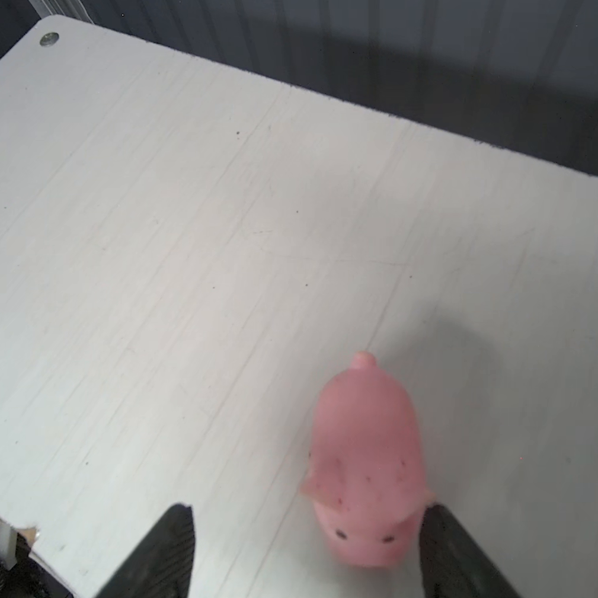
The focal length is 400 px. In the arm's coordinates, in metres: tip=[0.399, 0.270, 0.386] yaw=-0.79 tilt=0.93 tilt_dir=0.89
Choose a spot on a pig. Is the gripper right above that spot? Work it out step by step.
Pig: pixel (366, 483)
Where the gripper would land: (318, 523)
Gap right in the image ≈ 0.014 m
Gap up in the image ≈ 0.009 m
Image right, in the arm's axes = (cos(yaw), sin(yaw)) = (cos(-0.79), sin(-0.79)) = (0.704, -0.710)
Image up, in the arm's axes = (-sin(yaw), cos(yaw)) = (0.710, 0.704)
Move = gap right × image right + gap up × image up = 0.014 × (0.704, -0.710) + 0.009 × (0.710, 0.704) = (0.016, -0.004) m
Target = tip + move = (0.399, 0.270) + (0.016, -0.004) = (0.415, 0.266) m
Distance to move = √(0.016² + (-0.004)²) = 0.016 m
Lined up (within 0.02 m)? 0.016 < 0.02, so yes
